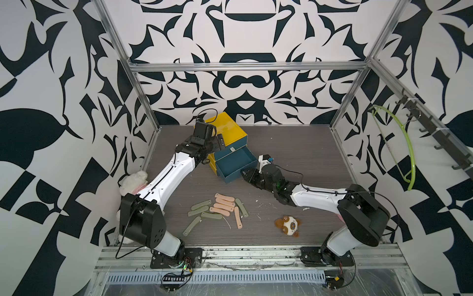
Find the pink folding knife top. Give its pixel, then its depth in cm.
(223, 196), 91.3 cm
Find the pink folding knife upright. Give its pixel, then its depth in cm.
(239, 221), 84.9 cm
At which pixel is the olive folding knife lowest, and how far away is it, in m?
(194, 223), 0.840 m
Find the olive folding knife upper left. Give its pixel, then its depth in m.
(196, 206), 0.885 m
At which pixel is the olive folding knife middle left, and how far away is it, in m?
(205, 208), 0.877 m
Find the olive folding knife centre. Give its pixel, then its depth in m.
(210, 215), 0.864 m
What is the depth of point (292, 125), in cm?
125.3
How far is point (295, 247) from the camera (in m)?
0.789
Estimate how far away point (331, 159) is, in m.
1.049
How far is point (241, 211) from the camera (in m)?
0.873
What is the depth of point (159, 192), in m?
0.461
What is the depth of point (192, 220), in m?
0.845
